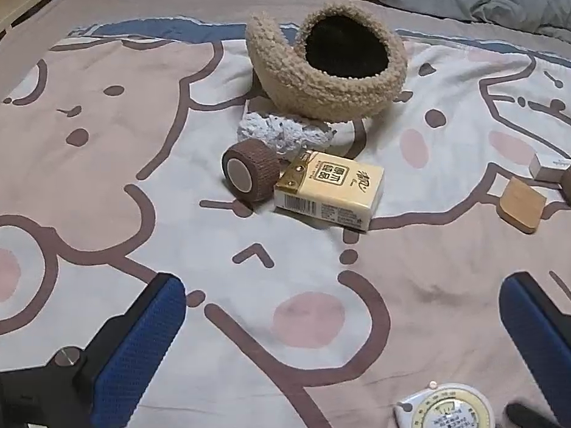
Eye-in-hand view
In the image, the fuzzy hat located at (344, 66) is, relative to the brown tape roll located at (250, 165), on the right.
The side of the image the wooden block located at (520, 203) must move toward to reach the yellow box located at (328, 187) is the left.
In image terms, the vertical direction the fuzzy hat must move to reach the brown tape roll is down.
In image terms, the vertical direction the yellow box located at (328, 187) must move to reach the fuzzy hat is up.
